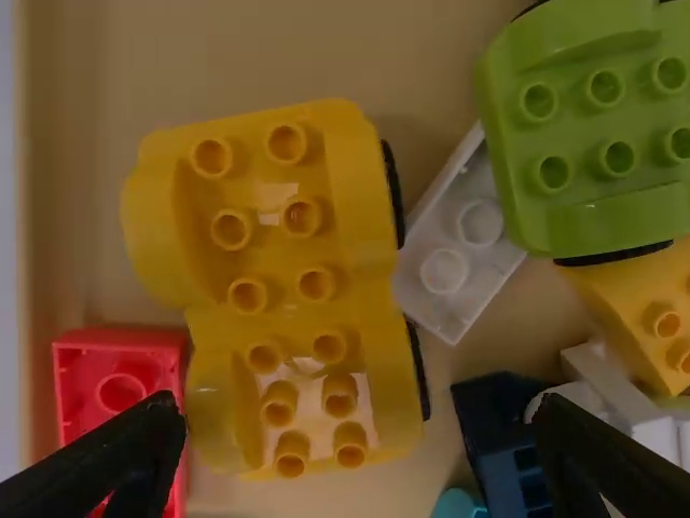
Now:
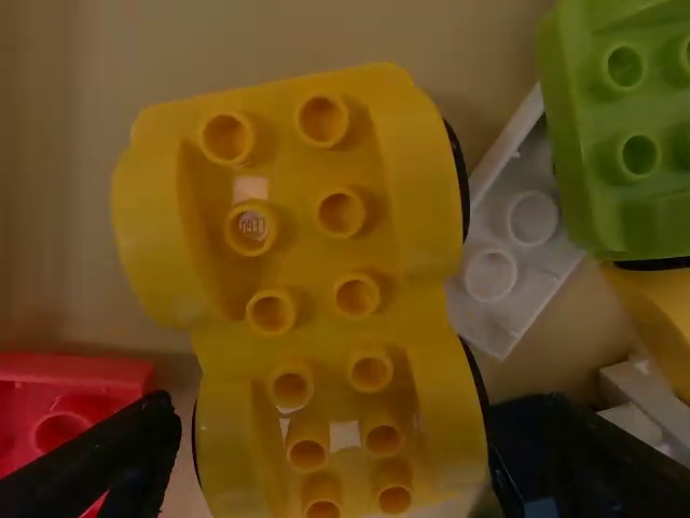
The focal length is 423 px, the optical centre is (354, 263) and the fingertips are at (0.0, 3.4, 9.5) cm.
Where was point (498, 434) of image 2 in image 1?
[461, 406]
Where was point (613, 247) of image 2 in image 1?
[540, 248]
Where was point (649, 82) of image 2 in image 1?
[560, 114]
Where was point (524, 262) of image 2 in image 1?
[474, 260]
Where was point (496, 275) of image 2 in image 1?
[449, 271]
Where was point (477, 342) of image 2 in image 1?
[431, 328]
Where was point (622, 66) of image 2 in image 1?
[541, 100]
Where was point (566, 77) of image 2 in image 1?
[494, 109]
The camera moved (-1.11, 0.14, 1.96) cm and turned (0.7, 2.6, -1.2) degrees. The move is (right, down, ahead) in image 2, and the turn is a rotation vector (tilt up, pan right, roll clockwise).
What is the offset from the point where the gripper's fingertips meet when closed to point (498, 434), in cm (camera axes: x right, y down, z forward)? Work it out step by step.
Same point in image 1: (461, 406)
Lens distortion: small
Without the rotation = (461, 406) rotated by (-0.7, -2.6, 1.2) degrees = (438, 412)
Disparity in x = 438 - 498 = -60 px
Pixels from centre = 438 - 354 = 84 px
Depth = (focal length * move right - pixels from centre * move ahead) / disparity = (423 * (-1.11) - 84 * 1.96) / (-60) = (-469.53 - 164.64) / (-60) = -634.17 / (-60) = 10.6 cm
Right of the camera = (x - centre x) * depth / focal length = (498 - 354) * 10.6 / 423 = 3.6 cm
Down from the camera = (y - centre y) * depth / focal length = (434 - 263) * 10.6 / 423 = 4.3 cm
Offset = (right, down, depth) - fingertips = (3.6, 4.3, 10.6) - (0.0, 3.4, 9.5) = (3.6, 0.9, 1.1) cm
Would the fingertips close on that exact spot? maybe
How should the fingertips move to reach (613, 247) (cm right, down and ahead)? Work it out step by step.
Same point in image 1: (540, 248)
Lens distortion: small
Without the rotation = (540, 248) rotated by (-0.7, -2.6, 1.2) degrees = (518, 257)
Disparity in x = 518 - 613 = -95 px
Pixels from centre = 518 - 354 = 164 px
Depth = (focal length * move right - pixels from centre * move ahead) / disparity = (423 * (-1.11) - 164 * 1.96) / (-95) = (-469.53 - 321.44) / (-95) = -790.97 / (-95) = 8.3 cm
Right of the camera = (x - centre x) * depth / focal length = (613 - 354) * 8.3 / 423 = 5.1 cm
Down from the camera = (y - centre y) * depth / focal length = (247 - 263) * 8.3 / 423 = -0.3 cm
Offset = (right, down, depth) - fingertips = (5.1, -0.3, 8.3) - (0.0, 3.4, 9.5) = (5.1, -3.7, -1.2) cm
Would the fingertips close on that exact spot? no
